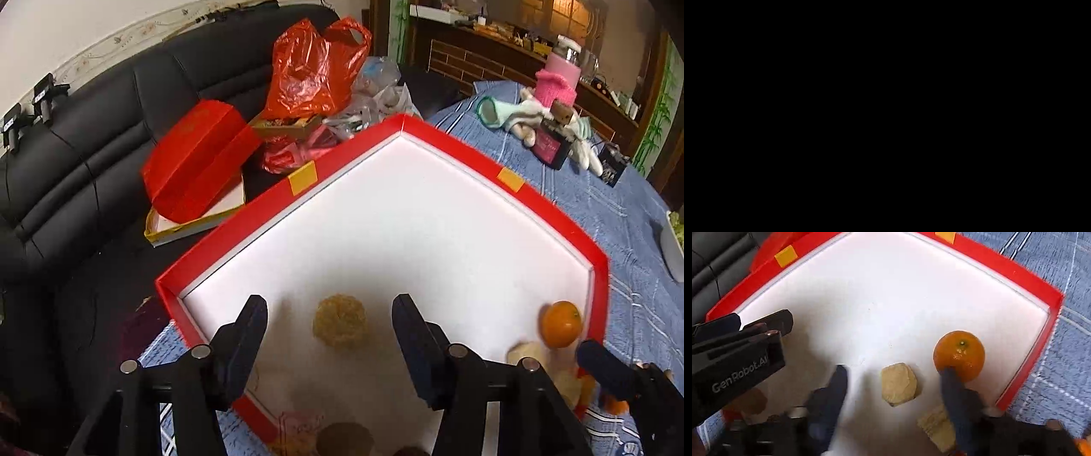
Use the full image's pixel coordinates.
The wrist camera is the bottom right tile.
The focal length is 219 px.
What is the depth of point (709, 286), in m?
0.697
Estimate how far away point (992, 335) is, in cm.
15.8
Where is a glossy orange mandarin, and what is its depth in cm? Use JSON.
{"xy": [959, 356], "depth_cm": 12.5}
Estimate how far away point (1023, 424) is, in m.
0.068
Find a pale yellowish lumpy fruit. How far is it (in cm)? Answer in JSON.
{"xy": [899, 384], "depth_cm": 13.0}
